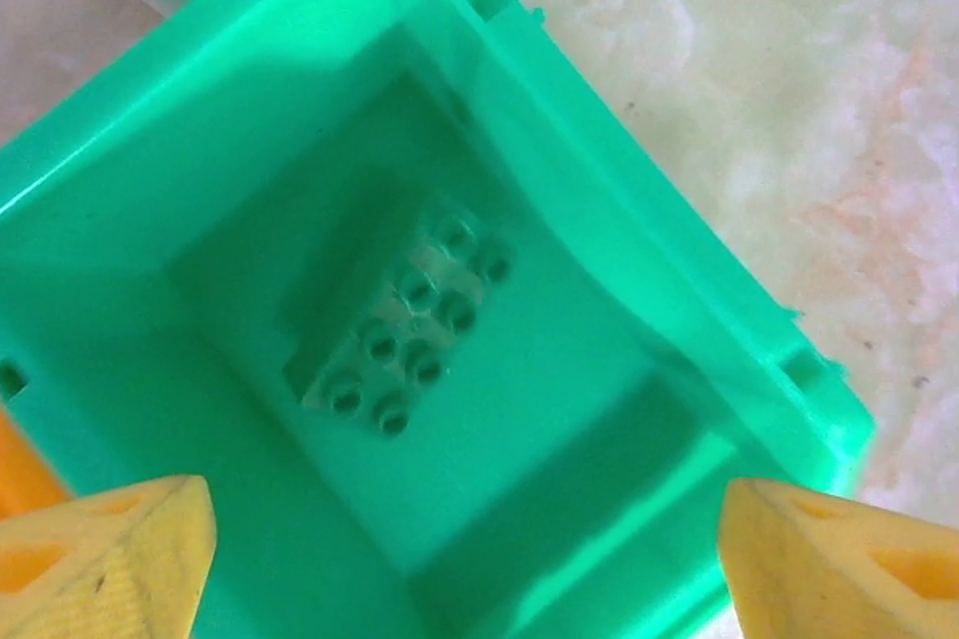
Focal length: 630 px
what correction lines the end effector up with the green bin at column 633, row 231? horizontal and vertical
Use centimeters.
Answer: right 3.2 / up 2.0
